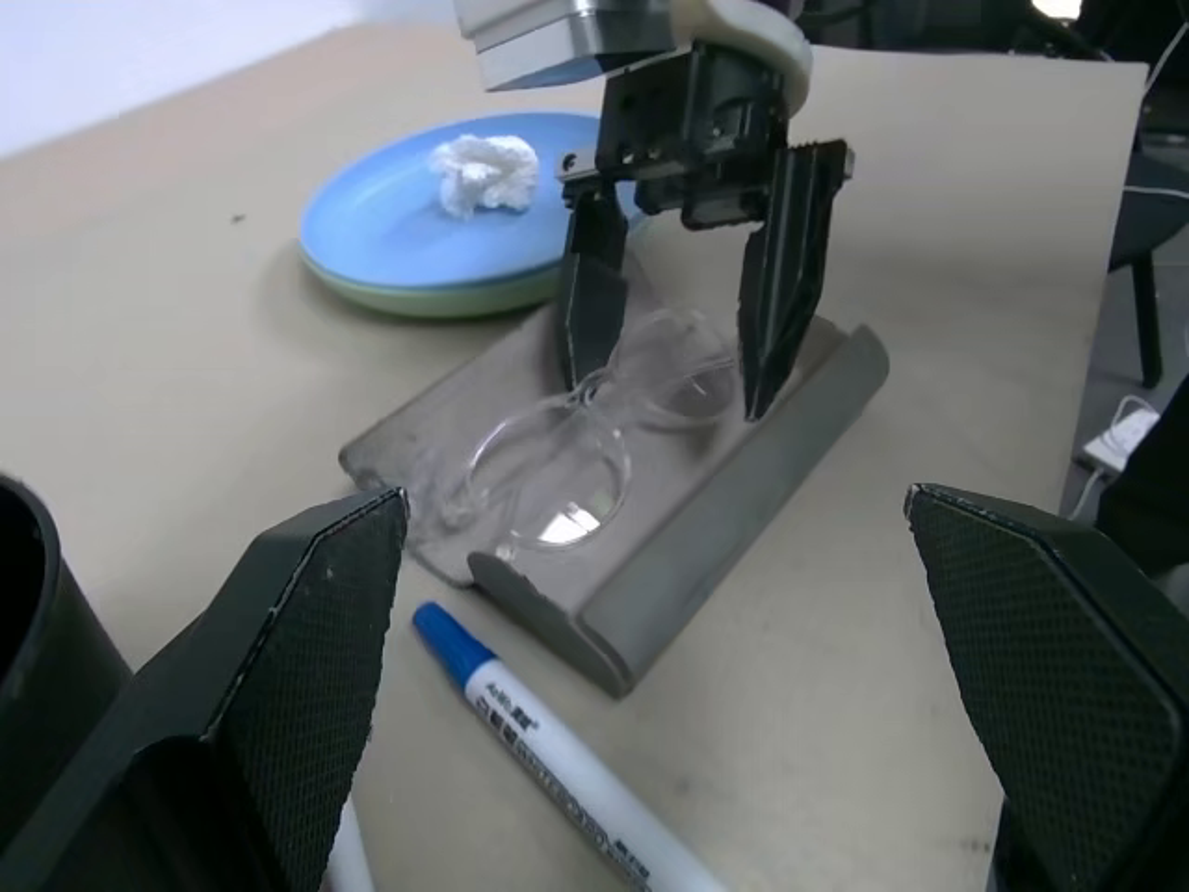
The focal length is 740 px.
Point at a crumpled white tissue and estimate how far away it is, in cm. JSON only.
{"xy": [480, 168], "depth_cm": 38.7}
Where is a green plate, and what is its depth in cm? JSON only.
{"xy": [430, 301], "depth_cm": 32.8}
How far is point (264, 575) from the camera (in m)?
0.071
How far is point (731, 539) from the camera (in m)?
0.209
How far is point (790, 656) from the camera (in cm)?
20.3
